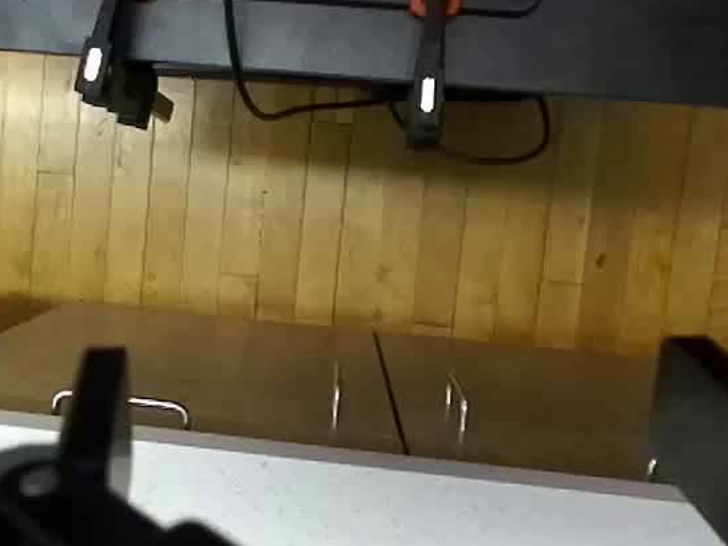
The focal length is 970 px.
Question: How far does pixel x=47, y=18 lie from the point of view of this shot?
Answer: 60 cm

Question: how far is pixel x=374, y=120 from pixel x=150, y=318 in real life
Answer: 43 cm

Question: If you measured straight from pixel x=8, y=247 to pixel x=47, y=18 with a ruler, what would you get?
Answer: 91 cm

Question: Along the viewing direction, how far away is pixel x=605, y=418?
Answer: 96 cm

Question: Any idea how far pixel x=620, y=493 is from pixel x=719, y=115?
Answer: 97 cm

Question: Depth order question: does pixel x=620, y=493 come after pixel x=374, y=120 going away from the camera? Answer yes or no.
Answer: No

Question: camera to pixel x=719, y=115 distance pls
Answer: 145 cm

